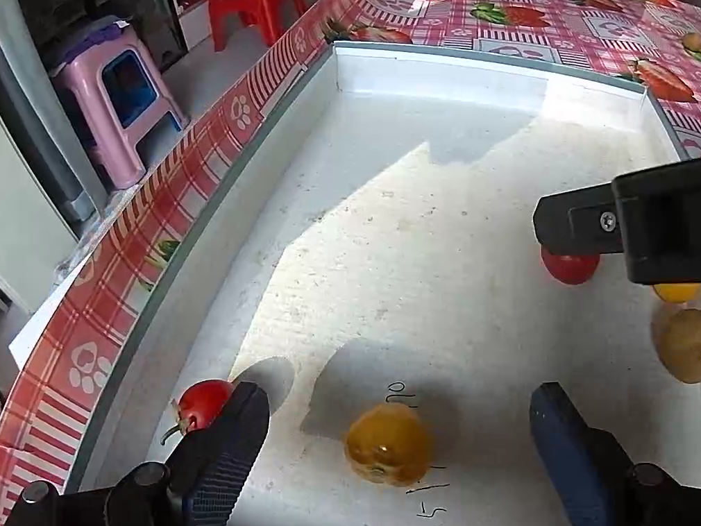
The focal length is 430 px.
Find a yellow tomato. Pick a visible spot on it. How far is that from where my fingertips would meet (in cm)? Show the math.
Where the fingertips would meet: pixel (397, 386), depth ≈ 13.1 cm
Yellow tomato: pixel (388, 453), depth ≈ 10.9 cm
Forward = object depth − fingertip depth = 10.9 − 13.1 = -2.2 cm
Right of the fingertips ≈ -0.3 cm
Down from the fingertips ≈ 1.4 cm
Total distance = √(forward² + right² + down²) = √((-2.2)² + (-0.3)² + 1.4²) = 2.6 cm
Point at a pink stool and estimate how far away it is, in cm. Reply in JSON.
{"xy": [117, 106], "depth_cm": 104.9}
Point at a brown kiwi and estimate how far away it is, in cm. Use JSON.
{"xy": [686, 345], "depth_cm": 12.8}
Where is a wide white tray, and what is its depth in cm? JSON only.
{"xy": [464, 71], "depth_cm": 24.7}
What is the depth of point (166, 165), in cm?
15.5
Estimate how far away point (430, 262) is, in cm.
17.5
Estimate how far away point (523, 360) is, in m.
0.15
